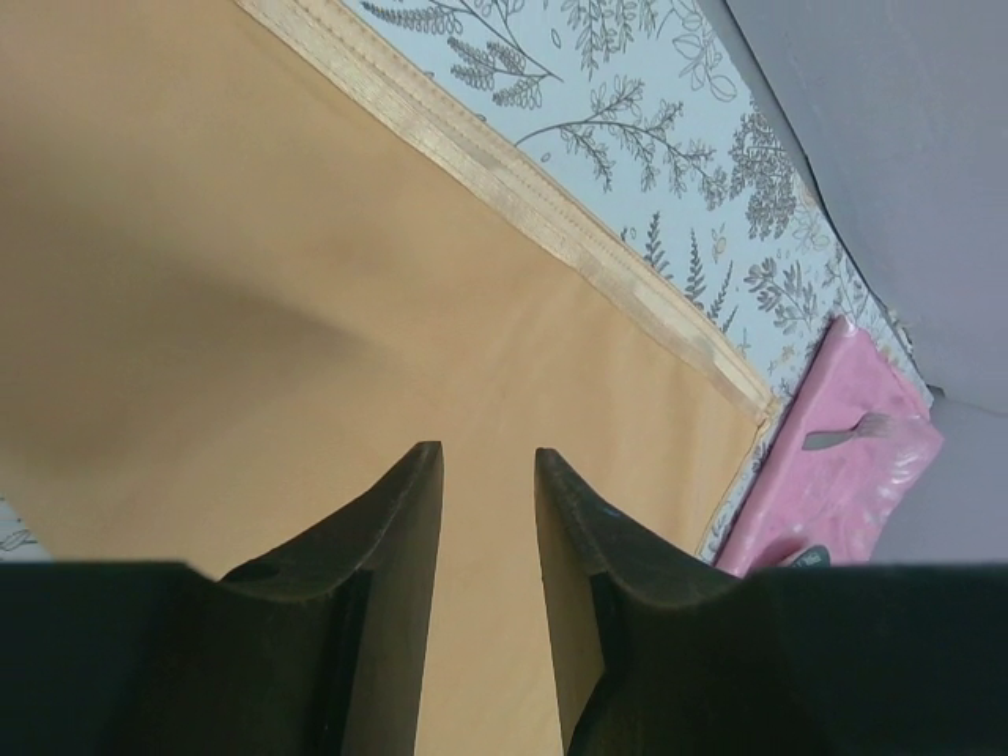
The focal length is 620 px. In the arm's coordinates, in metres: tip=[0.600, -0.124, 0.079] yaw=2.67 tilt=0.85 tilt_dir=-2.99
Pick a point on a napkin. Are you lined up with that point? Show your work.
Napkin: at (315, 315)
Where the gripper would land if lowered vertically: (368, 390)
Error right in the image ≈ -0.014 m
Error up in the image ≈ 0.027 m
Image right, in the arm's axes = (cos(yaw), sin(yaw)) = (cos(2.67), sin(2.67)) = (-0.891, 0.454)
Image up, in the arm's axes = (-sin(yaw), cos(yaw)) = (-0.454, -0.891)
Move = error right × image right + error up × image up = -0.014 × (-0.891, 0.454) + 0.027 × (-0.454, -0.891) = (0.000, -0.030) m
New position = tip + move = (0.600, -0.124) + (0.000, -0.030) = (0.600, -0.154) m
Length of the move = √(0.000² + (-0.030)²) = 0.030 m
Lined up (within 0.02 m)? 0.030 ≥ 0.02, so no
